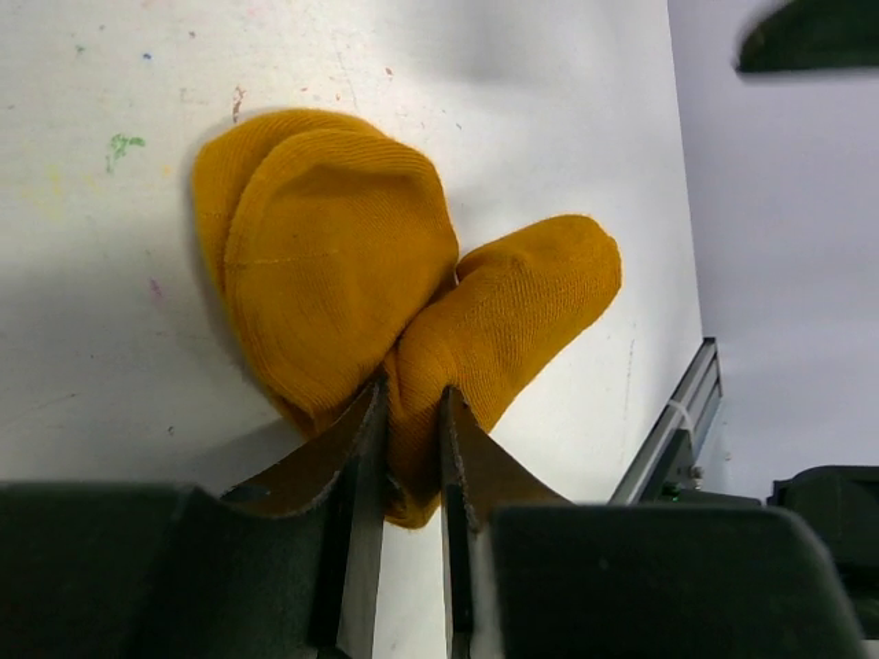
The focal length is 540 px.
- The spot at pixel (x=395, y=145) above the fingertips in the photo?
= yes
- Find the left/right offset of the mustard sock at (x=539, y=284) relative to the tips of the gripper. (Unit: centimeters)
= right: 3.3
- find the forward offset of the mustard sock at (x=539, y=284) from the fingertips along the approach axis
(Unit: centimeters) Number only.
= 2.3
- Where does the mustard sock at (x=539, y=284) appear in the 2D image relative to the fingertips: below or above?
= above
